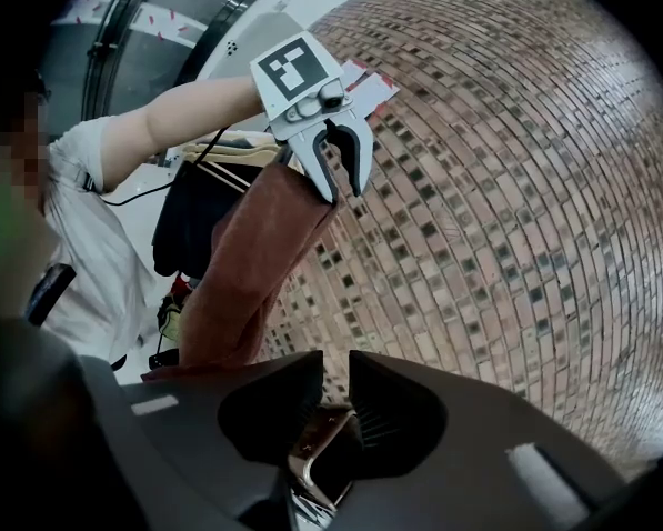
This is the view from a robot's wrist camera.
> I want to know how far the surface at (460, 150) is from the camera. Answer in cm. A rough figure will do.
41 cm.
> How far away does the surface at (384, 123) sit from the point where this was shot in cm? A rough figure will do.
54 cm.
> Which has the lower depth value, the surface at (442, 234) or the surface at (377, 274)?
The surface at (442, 234).
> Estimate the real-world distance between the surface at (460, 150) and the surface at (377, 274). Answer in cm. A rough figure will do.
54 cm.
